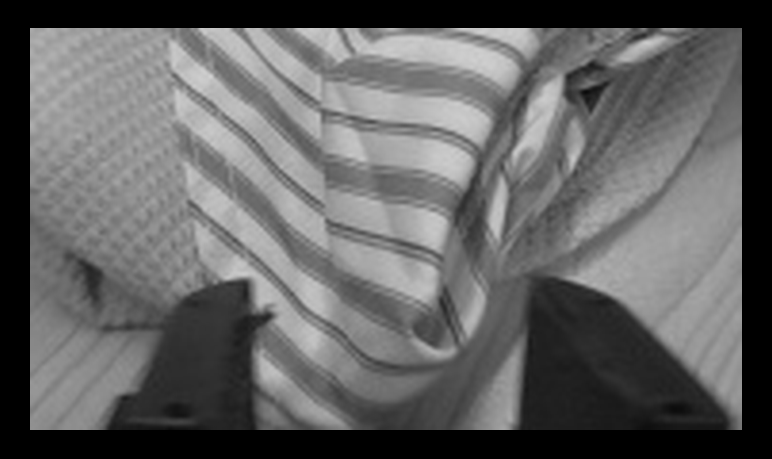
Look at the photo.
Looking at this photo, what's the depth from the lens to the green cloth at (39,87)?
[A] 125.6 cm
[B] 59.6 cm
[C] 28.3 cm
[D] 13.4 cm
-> [D] 13.4 cm
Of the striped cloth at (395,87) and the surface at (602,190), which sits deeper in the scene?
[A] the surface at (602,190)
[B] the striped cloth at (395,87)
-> [A] the surface at (602,190)
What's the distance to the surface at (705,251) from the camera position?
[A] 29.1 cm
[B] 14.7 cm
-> [B] 14.7 cm
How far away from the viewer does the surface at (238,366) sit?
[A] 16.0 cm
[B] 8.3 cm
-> [B] 8.3 cm
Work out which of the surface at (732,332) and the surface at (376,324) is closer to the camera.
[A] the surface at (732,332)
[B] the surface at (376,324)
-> [B] the surface at (376,324)
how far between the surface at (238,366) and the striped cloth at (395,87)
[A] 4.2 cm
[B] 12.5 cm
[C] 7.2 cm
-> [A] 4.2 cm
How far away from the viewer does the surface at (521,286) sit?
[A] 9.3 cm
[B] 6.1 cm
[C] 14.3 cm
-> [C] 14.3 cm
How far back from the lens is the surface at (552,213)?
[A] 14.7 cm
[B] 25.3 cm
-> [A] 14.7 cm
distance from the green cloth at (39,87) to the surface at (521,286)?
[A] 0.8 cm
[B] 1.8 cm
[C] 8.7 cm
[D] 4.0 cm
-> [C] 8.7 cm
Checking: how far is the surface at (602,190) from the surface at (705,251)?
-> 2.0 cm
